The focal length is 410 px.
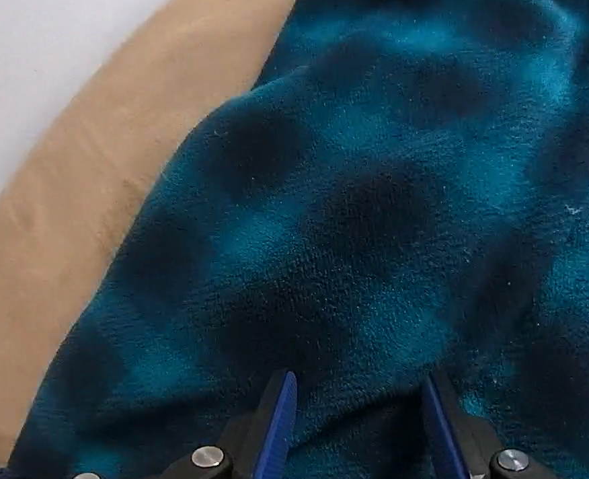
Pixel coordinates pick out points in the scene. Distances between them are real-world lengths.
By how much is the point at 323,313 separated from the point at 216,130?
8.8cm

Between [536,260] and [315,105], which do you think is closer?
[536,260]

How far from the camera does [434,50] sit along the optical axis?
14.8 centimetres

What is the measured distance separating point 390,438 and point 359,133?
101mm

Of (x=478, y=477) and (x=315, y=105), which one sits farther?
(x=315, y=105)

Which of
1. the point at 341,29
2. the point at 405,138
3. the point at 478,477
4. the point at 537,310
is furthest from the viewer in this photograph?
the point at 341,29

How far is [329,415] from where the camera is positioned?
106 millimetres

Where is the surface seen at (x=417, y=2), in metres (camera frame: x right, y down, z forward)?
(0.053, -0.113, 0.163)

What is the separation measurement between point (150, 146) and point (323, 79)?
4.18 inches

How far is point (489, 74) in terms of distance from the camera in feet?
0.444

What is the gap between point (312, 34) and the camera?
0.183m

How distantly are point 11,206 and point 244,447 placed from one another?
27.3cm

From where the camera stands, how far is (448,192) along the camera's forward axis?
12.0cm

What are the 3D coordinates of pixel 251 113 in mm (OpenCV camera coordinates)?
(-18, -50, 158)

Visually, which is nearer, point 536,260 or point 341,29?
point 536,260

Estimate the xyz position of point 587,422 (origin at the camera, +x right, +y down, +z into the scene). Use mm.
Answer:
(82, 52, 85)

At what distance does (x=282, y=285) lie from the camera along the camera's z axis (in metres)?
0.125

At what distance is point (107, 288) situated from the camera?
153mm

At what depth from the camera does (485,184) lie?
0.118 metres

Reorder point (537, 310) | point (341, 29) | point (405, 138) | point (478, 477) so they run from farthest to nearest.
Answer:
point (341, 29) > point (405, 138) > point (537, 310) > point (478, 477)

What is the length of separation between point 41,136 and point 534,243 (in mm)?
361

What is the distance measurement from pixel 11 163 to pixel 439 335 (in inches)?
13.72

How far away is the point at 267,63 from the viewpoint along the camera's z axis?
0.192m
